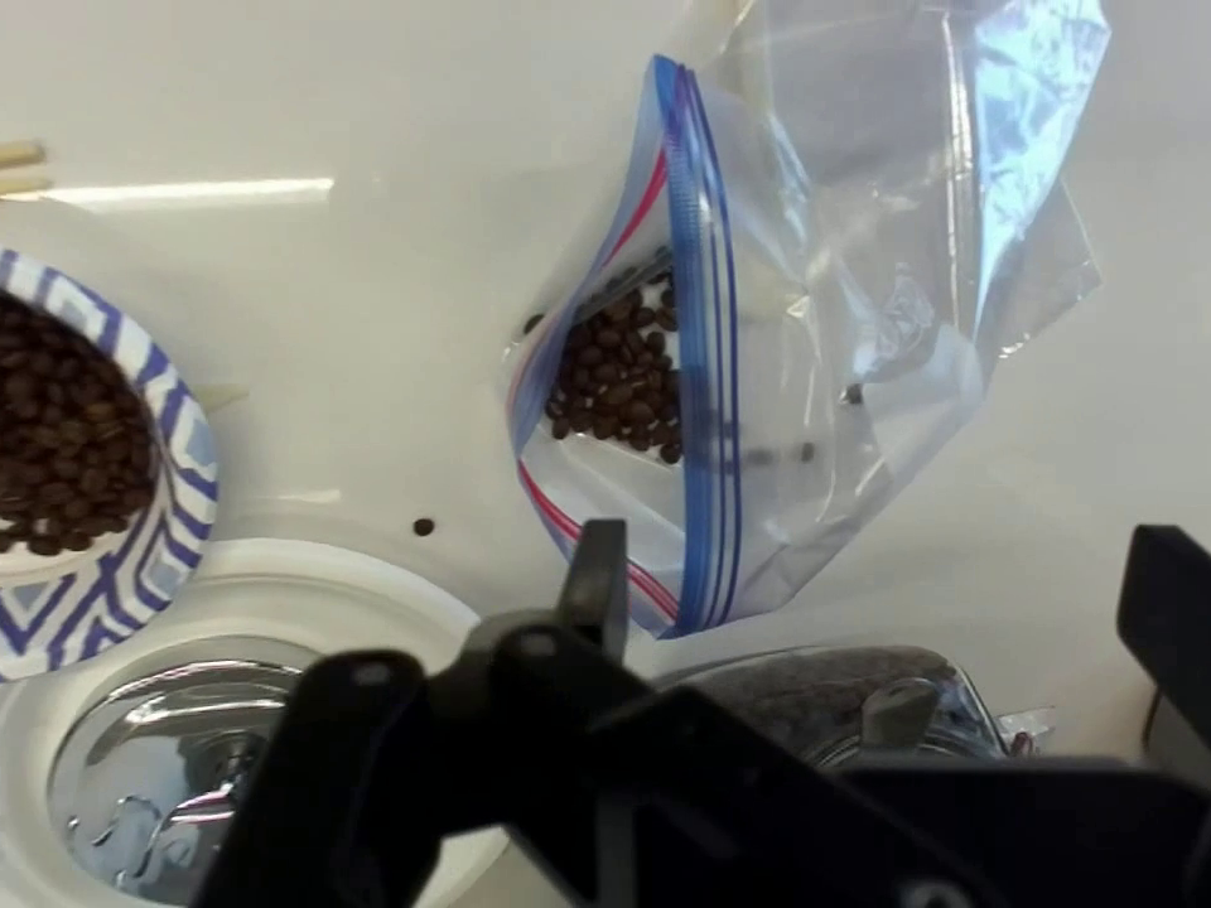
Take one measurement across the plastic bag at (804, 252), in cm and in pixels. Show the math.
Physical size: about 14.0 cm
Edges: (641, 98), (972, 412)
Apparent size = sqrt((972 - 641)^2 + (412 - 98)^2) = 456 px
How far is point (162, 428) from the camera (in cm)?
29.9
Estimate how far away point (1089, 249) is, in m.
0.416
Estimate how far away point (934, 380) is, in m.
0.286
